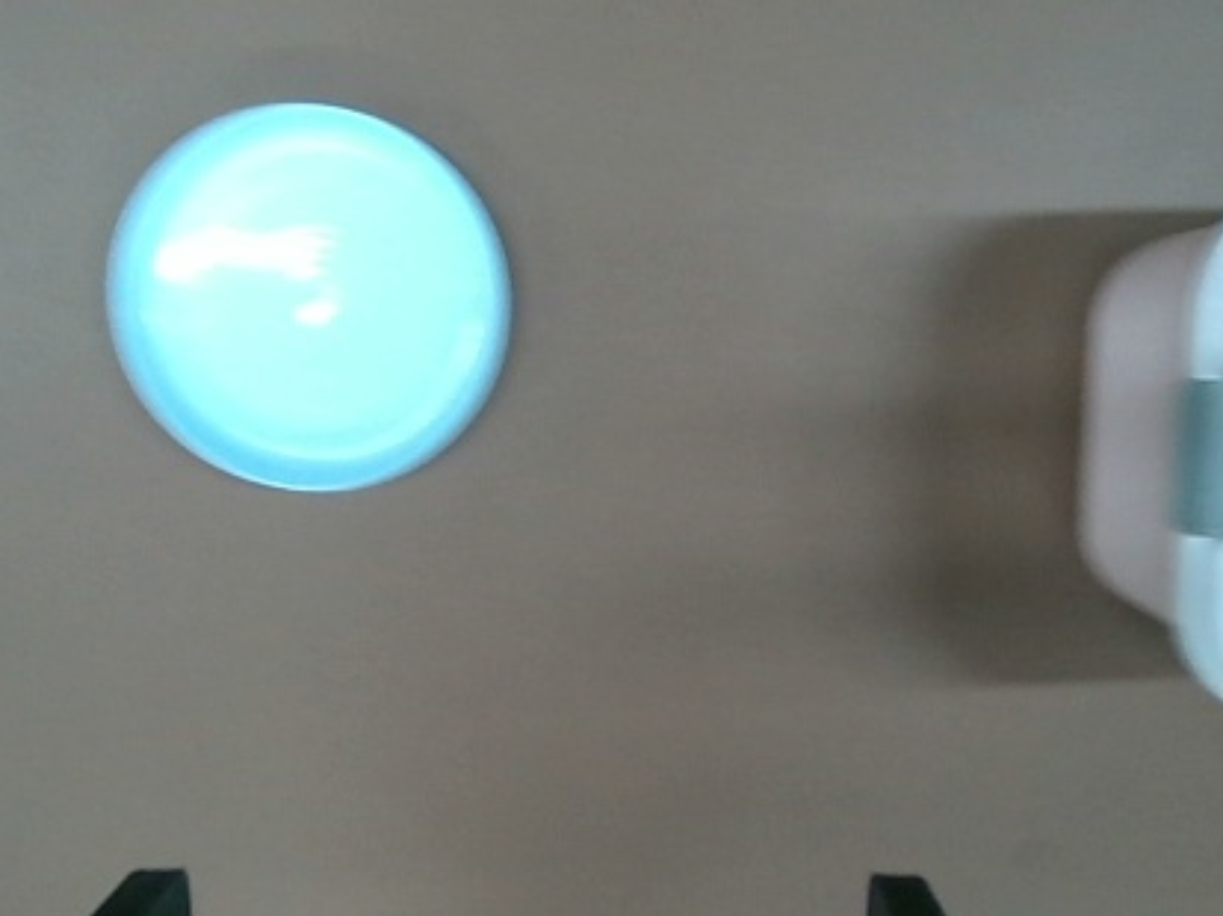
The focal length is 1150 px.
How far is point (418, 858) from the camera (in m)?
0.630
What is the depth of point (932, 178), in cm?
59.6
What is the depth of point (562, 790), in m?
0.632
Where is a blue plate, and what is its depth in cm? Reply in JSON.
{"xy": [311, 296], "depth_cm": 56.9}
